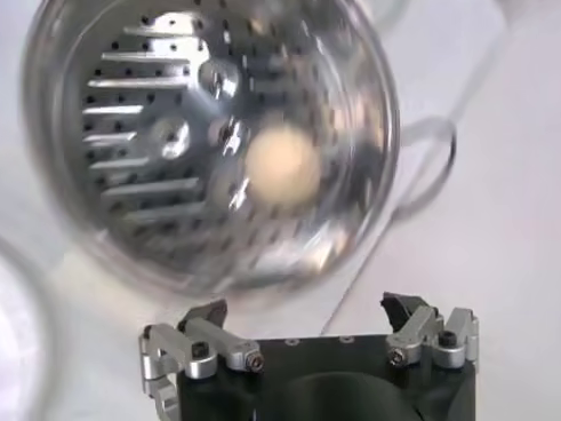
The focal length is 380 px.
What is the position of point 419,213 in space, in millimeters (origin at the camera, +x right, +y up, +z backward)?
(218, -5, -588)

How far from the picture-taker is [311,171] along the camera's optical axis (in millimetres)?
356

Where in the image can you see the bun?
(283,166)

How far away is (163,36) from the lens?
0.331 meters

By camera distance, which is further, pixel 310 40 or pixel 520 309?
pixel 520 309

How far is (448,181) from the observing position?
60.5 centimetres

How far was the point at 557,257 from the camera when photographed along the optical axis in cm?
67.6

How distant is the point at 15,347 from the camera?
411mm

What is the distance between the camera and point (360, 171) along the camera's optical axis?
340 mm

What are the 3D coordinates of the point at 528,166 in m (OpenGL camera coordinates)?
(0.442, 0.078, -0.663)

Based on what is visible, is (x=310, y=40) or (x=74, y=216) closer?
(x=74, y=216)

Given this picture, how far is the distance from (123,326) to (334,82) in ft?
1.201

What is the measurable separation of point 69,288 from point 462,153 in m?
0.597

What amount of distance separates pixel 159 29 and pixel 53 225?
0.254m

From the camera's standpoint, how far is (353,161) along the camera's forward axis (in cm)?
34.6

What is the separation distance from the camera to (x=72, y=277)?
43.8 cm

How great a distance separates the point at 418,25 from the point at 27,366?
0.710m

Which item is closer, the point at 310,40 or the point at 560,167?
the point at 310,40
